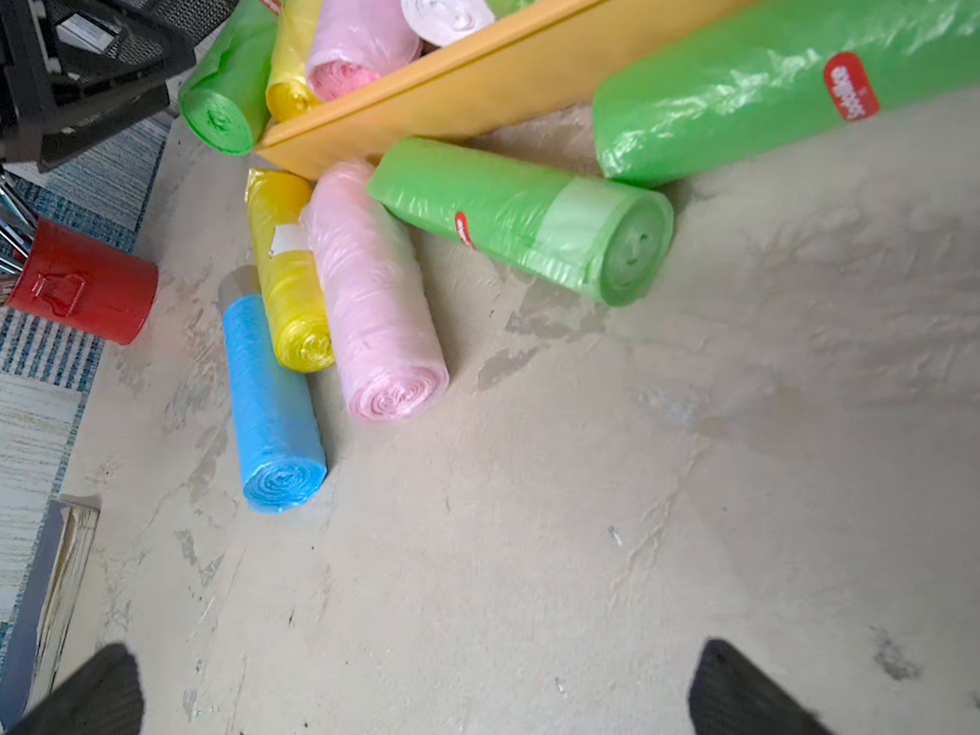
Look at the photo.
- If every pixel's y is replaced by the image height minus y, which side of the white roll seen at <446, 11> does the blue roll seen at <278, 429> land on, right or left?
Options: left | right
- left
- If someone said the green roll seen at <576, 229> is farther from the camera than the blue roll seen at <278, 429>, would they be right or wrong?
Options: right | wrong
- wrong
- If the green roll seen at <576, 229> were moved to exactly where the blue roll seen at <278, 429> is, would it look bigger in the photo?
Options: no | yes
- no
- If a robot asked for the item further right, in the camera's view, chose wrongly, which did it take, the green roll seen at <576, 229> or the blue roll seen at <278, 429>?
Options: the blue roll | the green roll
- the blue roll
- In the camera image, with column numbers increasing leftward, does the green roll seen at <576, 229> have a smaller or larger column number than the gripper?
Options: smaller | larger
- smaller
